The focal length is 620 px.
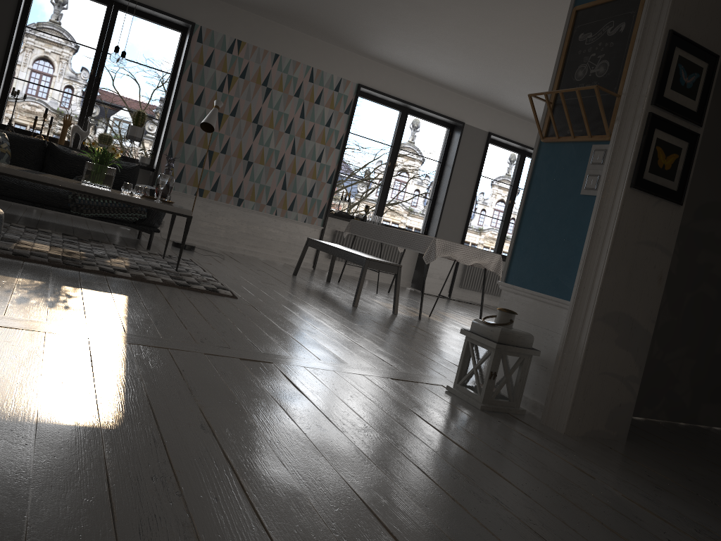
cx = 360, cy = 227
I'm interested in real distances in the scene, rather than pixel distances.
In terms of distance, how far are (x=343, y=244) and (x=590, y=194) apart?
6.03 metres

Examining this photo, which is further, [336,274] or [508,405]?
[336,274]

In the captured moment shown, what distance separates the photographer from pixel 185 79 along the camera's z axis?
298 inches

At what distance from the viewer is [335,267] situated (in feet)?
29.5

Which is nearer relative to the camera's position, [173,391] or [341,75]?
[173,391]

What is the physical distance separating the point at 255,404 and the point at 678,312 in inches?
110

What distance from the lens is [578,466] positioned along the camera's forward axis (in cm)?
241

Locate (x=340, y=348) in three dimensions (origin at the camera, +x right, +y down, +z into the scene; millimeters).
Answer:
(-115, 688, 3559)

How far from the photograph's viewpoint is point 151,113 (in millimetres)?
36631

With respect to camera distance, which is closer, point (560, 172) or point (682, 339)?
point (560, 172)

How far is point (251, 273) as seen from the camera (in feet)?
20.3

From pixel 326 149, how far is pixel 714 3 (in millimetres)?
5880

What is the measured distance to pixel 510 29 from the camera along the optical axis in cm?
626

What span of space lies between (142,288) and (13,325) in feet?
4.88

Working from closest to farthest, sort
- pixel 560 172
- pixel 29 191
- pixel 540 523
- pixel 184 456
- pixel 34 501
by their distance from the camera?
pixel 34 501 → pixel 184 456 → pixel 540 523 → pixel 560 172 → pixel 29 191

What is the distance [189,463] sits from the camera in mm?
1587

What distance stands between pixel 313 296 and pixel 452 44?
3441 millimetres

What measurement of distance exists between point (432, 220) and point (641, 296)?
6501 mm

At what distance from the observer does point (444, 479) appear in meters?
1.93

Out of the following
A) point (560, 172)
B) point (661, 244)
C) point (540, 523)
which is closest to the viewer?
point (540, 523)

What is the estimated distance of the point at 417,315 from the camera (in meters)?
6.20

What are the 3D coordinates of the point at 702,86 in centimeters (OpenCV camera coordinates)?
(165, -68, 300)

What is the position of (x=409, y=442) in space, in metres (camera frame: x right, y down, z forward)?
(0.17, 0.76, 2.20)
